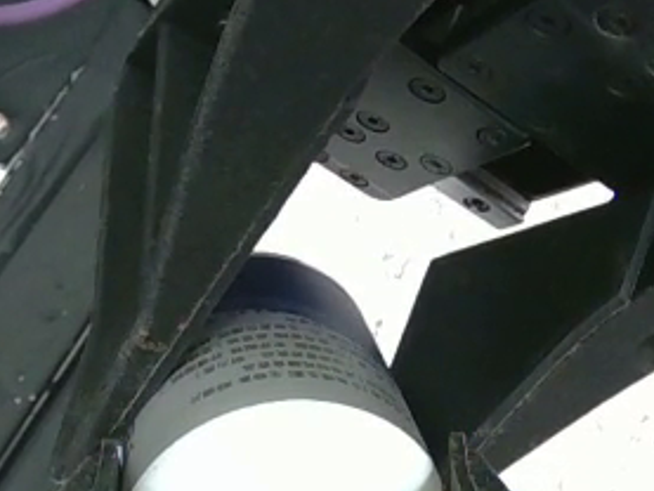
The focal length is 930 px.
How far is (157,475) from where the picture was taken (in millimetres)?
126

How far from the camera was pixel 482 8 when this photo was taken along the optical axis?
0.453ft

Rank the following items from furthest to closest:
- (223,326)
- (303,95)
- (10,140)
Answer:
(10,140)
(223,326)
(303,95)

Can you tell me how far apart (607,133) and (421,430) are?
0.202 ft

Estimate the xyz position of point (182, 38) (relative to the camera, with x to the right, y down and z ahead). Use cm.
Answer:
(-2.4, -3.4, 15.9)

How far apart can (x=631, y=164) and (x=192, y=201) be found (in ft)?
0.233

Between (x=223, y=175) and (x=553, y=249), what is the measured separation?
67 millimetres

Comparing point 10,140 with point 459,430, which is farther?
point 10,140

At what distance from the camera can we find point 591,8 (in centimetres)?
12.3

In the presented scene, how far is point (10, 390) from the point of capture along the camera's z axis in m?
0.361

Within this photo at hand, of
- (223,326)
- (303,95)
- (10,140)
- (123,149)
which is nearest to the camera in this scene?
(303,95)

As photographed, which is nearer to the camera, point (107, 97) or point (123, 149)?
point (123, 149)

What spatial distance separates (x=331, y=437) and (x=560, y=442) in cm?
29.3

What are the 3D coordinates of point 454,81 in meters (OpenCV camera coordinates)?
(0.020, -0.025, 0.149)

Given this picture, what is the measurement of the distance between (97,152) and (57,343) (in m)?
0.084

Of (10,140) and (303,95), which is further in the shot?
(10,140)

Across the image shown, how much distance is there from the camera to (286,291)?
0.163 m

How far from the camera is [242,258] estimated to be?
13.5cm

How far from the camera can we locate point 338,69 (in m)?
0.118

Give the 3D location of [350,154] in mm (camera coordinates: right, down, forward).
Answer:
(5, -17, 185)

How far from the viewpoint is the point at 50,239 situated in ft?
1.258

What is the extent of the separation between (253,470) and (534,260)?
0.072 metres

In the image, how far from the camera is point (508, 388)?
153mm
